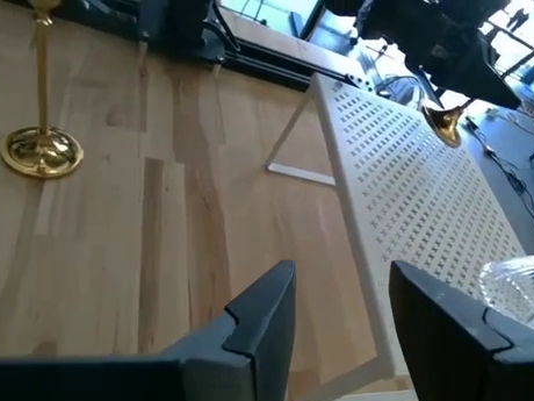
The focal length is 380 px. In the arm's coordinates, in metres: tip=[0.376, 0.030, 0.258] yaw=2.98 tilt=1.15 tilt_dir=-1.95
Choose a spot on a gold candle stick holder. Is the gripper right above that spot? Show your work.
Gold candle stick holder: pixel (42, 151)
Spot straight below the gripper: below the picture
Gap right in the picture ≈ -0.193 m
Gap up in the picture ≈ 0.232 m
Picture right, in the arm's axes = (cos(yaw), sin(yaw)) = (cos(2.98), sin(2.98)) = (-0.987, 0.161)
Picture up, in the arm's axes = (-sin(yaw), cos(yaw)) = (-0.161, -0.987)
Move = gap right × picture right + gap up × picture up = -0.193 × (-0.987, 0.161) + 0.232 × (-0.161, -0.987) = (0.153, -0.260) m
Target = tip + move = (0.376, 0.030) + (0.153, -0.260) = (0.529, -0.230) m
Length of the move = √(0.153² + (-0.260)²) = 0.302 m
Lined up (within 0.02 m)? 0.302 ≥ 0.02, so no
